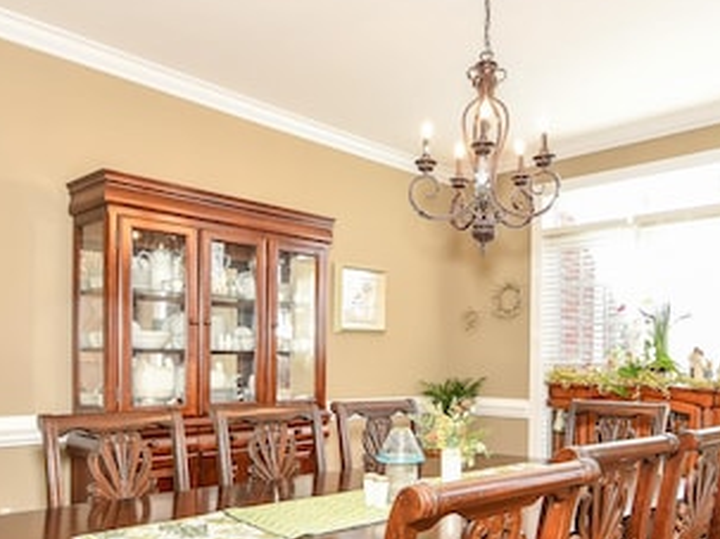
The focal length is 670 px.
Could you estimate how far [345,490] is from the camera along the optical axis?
7.44ft

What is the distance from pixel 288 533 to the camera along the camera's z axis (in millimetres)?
1686

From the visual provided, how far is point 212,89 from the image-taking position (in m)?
3.91

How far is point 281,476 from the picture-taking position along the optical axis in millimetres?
2607

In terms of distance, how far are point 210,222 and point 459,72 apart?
1.49 metres

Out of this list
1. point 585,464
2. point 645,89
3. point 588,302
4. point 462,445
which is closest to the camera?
point 585,464

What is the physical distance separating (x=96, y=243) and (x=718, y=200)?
3477 mm

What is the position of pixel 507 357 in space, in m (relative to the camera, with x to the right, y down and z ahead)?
(1.10, 0.66, 4.87)

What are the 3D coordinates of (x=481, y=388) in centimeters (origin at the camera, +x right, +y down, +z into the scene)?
(92, 91, 494)

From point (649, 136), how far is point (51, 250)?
3519 millimetres

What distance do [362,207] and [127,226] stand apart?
192cm

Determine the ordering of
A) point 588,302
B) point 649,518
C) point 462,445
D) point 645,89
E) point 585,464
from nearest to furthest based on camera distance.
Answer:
point 585,464 → point 649,518 → point 462,445 → point 645,89 → point 588,302

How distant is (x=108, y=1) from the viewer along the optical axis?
3.08 m

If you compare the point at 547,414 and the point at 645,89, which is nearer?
the point at 645,89

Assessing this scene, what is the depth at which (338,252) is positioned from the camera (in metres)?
4.52

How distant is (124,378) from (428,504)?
2.41 meters

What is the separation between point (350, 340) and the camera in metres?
4.49

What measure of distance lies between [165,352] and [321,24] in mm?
1664

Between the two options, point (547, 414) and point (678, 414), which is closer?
point (678, 414)

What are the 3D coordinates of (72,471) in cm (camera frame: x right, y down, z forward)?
(-109, 78, 258)

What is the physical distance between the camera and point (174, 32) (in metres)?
3.33

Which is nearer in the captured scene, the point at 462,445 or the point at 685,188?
the point at 462,445

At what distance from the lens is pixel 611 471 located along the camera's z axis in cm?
143
